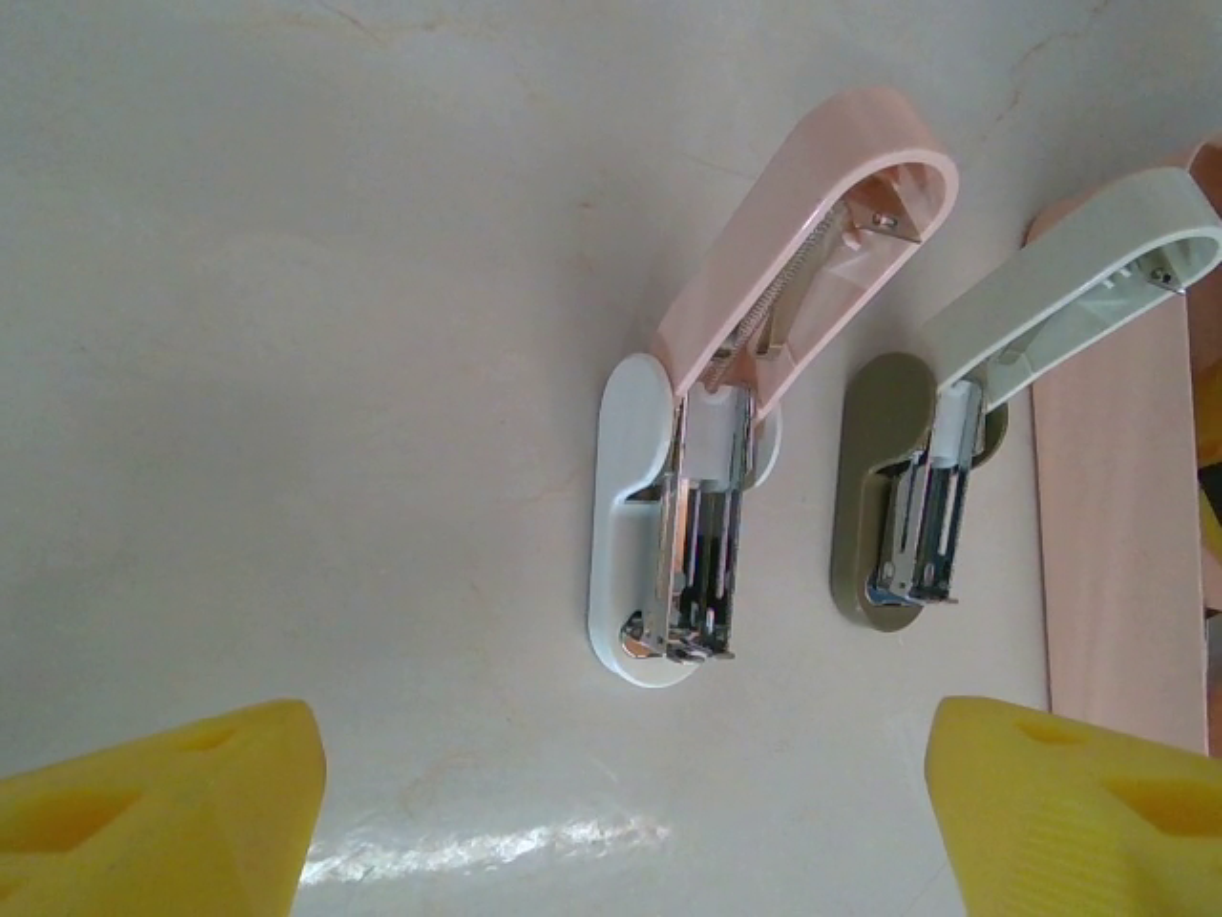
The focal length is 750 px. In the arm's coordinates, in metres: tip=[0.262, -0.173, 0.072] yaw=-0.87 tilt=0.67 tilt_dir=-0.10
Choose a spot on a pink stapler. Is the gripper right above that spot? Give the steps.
Pink stapler: at (697, 478)
Going straight down, the gripper lands at: (478, 644)
Gap right in the image ≈ 0.036 m
Gap up in the image ≈ 0.030 m
Image right, in the arm's axes = (cos(yaw), sin(yaw)) = (cos(-0.87), sin(-0.87)) = (0.645, -0.764)
Image up, in the arm's axes = (-sin(yaw), cos(yaw)) = (0.764, 0.645)
Move = gap right × image right + gap up × image up = 0.036 × (0.645, -0.764) + 0.030 × (0.764, 0.645) = (0.046, -0.008) m
New position = tip + move = (0.262, -0.173) + (0.046, -0.008) = (0.308, -0.181) m
Length of the move = √(0.046² + (-0.008)²) = 0.047 m
Lined up (within 0.02 m)? 0.047 ≥ 0.02, so no
